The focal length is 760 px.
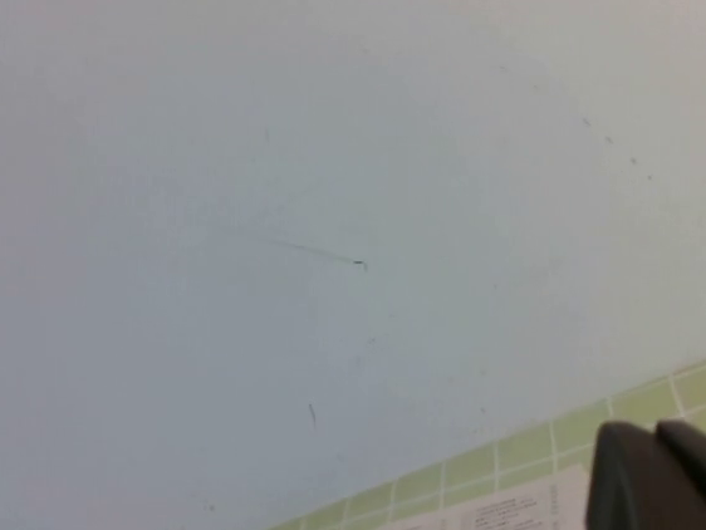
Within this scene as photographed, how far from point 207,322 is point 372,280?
0.146 metres

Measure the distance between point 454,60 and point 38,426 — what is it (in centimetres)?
49.4

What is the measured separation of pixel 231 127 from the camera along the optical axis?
57.6 centimetres

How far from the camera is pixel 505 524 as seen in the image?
0.508 m

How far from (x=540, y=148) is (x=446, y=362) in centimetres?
18.6

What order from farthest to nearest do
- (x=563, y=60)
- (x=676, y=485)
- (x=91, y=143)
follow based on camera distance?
(x=91, y=143) > (x=563, y=60) > (x=676, y=485)

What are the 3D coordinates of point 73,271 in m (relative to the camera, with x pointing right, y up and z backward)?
(-0.236, -0.006, -0.644)

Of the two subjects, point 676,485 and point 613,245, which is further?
point 613,245

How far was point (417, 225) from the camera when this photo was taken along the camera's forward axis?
58.1cm

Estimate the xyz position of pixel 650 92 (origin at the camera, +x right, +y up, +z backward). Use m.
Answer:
(0.200, 0.116, -0.520)

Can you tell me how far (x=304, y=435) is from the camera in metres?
0.661

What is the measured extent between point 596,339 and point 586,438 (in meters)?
0.076

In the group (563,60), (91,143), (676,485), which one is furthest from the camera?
(91,143)

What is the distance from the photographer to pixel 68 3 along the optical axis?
1.883 feet

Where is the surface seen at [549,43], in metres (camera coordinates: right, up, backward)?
(0.132, 0.150, -0.520)

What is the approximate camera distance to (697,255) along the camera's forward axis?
0.552 meters

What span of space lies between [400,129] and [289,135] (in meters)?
0.083

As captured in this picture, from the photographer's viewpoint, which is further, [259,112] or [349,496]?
[349,496]

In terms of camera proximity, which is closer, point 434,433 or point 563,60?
point 563,60

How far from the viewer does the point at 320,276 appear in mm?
608

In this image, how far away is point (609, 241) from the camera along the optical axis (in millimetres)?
559

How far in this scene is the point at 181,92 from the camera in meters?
0.574

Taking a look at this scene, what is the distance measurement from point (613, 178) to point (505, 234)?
8.4 centimetres
